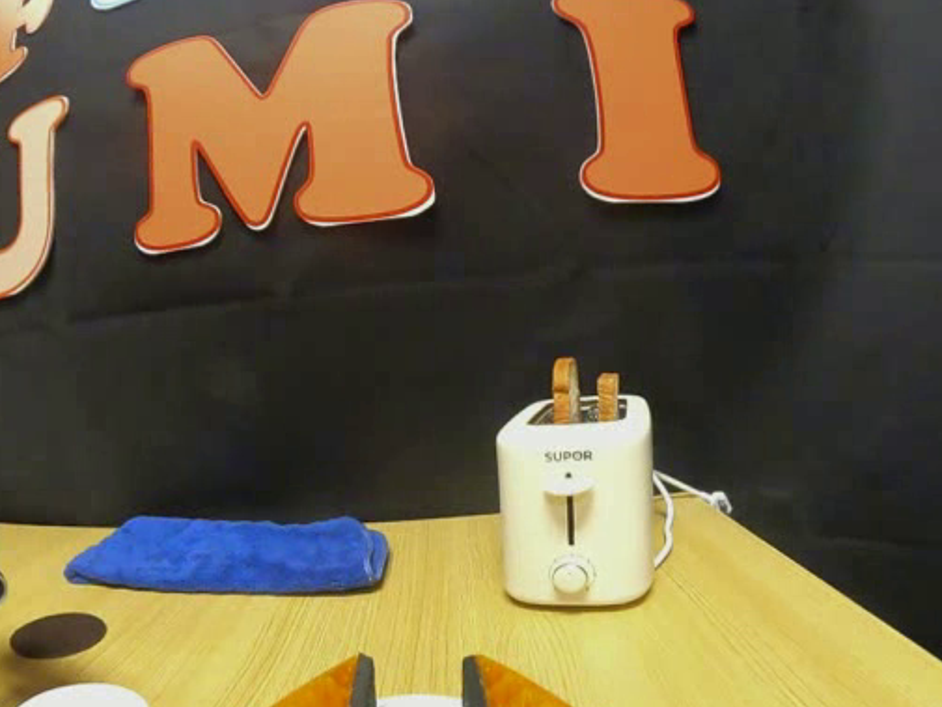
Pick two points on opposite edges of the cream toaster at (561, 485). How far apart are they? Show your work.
Actual size ~ 11.7 cm
Edges: (498, 488), (655, 482)
Size in pixels = sqrt((655 - 498)**2 + (488 - 482)**2) = 157 px
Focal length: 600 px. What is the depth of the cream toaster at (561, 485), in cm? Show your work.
Distance from the camera = focal length * actual size / size in pixels = 600 * 11.7 / 157 = 44.7 cm
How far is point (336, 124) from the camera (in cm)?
59.2
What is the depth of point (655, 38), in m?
0.484
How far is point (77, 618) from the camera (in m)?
0.473
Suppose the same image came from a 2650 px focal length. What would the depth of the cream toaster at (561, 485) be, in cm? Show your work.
Distance from the camera = focal length * actual size / size in pixels = 2650 * 11.7 / 157 = 197.5 cm
